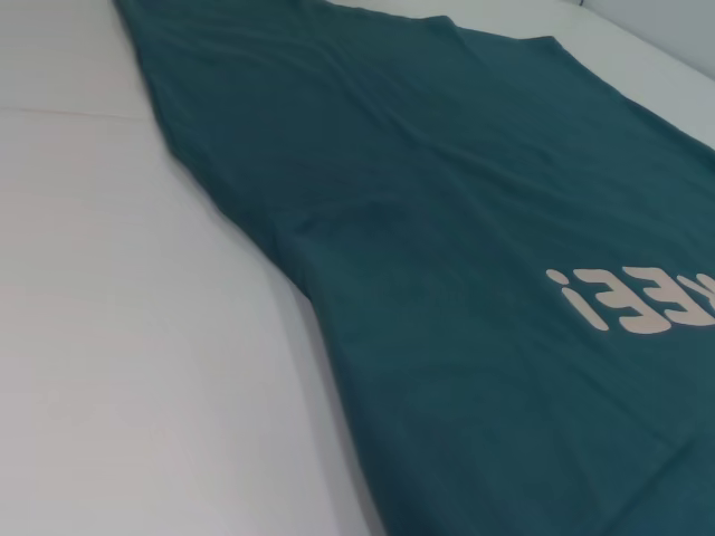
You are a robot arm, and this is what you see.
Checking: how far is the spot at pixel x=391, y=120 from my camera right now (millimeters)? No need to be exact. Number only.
506
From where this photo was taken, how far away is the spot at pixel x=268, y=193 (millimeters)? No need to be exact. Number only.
366
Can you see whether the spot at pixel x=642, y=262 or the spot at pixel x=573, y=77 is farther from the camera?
spot at pixel x=573, y=77
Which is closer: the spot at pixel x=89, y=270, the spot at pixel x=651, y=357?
spot at pixel x=89, y=270
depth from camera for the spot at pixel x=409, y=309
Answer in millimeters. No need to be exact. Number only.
312
